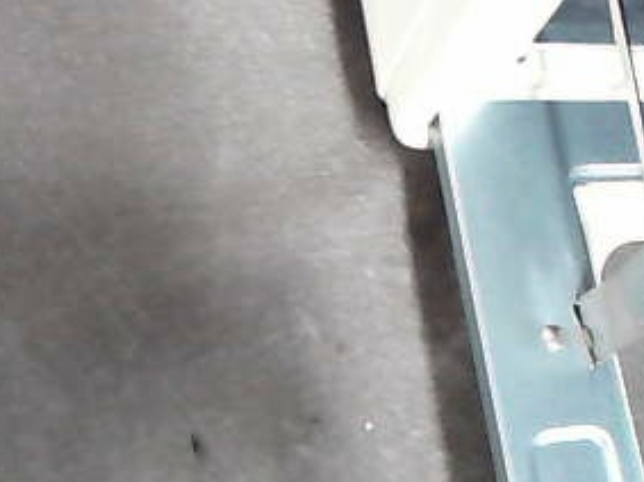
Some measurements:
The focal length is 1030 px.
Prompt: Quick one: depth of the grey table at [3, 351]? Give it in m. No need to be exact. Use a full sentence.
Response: The distance between the lens and the grey table at [3, 351] is 0.24 metres.

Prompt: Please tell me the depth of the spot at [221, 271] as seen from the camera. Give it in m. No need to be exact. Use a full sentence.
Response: Relative to the camera, the spot at [221, 271] sits at a depth of 0.26 metres.

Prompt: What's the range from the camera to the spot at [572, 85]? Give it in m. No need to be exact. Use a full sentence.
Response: In this image, the depth of the spot at [572, 85] is roughly 0.25 metres.

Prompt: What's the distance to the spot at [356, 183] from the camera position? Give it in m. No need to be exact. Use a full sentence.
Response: In this image, the depth of the spot at [356, 183] is roughly 0.27 metres.

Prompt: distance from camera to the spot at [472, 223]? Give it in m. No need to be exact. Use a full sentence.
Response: Seen from the camera, the spot at [472, 223] lies at a depth of 0.23 metres.

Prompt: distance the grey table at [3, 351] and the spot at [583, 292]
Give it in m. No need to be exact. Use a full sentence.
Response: In the real scene, the grey table at [3, 351] and the spot at [583, 292] are separated by 0.13 metres, point to point.

